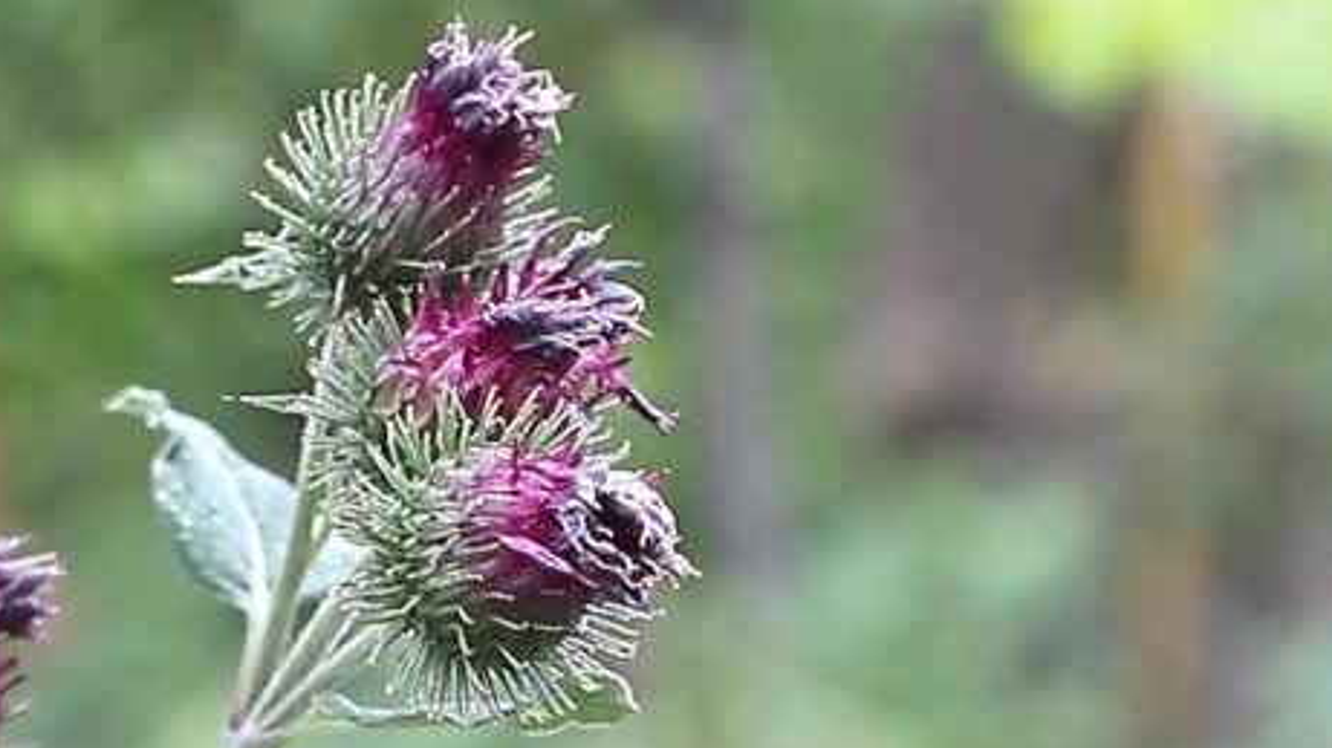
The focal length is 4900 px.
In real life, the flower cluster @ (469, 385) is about 1.7 in long.
